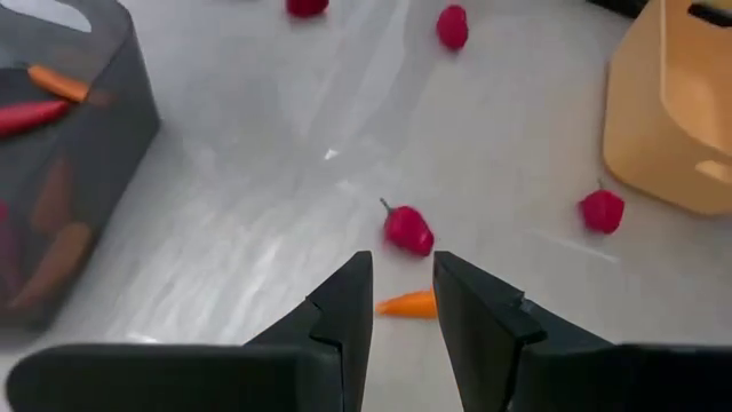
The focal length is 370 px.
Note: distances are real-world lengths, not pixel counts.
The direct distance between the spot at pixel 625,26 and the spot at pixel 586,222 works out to two hundred eighty-seven millimetres.
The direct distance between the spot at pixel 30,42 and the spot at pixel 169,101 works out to eighty-six millimetres.
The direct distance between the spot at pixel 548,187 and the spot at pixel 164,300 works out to three hundred millimetres.
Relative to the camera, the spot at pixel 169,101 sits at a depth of two hundred seventy-nine millimetres.
